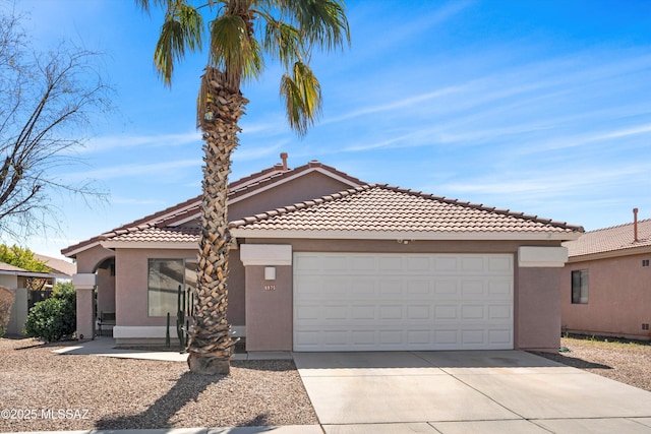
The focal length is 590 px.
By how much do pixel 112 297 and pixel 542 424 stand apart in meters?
15.7

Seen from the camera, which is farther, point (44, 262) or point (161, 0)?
point (44, 262)

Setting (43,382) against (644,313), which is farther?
(644,313)

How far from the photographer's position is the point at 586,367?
39.8 ft

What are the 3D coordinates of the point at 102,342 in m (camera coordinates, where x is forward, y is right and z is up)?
(16.67, -6.30, -3.53)

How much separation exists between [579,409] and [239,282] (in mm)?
9077

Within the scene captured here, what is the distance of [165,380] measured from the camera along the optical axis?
9789 mm

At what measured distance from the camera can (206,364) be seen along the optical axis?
33.3 feet

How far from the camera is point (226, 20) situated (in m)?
9.96

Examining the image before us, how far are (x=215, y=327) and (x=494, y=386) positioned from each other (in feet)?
16.0

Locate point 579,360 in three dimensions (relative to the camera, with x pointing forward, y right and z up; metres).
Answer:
(13.05, 5.61, -3.17)

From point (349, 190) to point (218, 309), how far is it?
716cm

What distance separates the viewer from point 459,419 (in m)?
7.96

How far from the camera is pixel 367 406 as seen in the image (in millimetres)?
8617

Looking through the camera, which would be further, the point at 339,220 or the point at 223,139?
the point at 339,220

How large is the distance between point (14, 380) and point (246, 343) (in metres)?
4.94

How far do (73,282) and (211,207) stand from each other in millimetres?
9183

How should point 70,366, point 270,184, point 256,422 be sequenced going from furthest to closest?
point 270,184 > point 70,366 > point 256,422

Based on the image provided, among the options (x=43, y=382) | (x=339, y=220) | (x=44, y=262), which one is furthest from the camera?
(x=44, y=262)

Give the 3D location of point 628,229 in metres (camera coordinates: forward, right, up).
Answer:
(23.53, 12.05, -0.49)

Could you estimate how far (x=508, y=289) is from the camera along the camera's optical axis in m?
14.1

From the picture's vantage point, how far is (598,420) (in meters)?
8.02

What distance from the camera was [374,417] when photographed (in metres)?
8.02
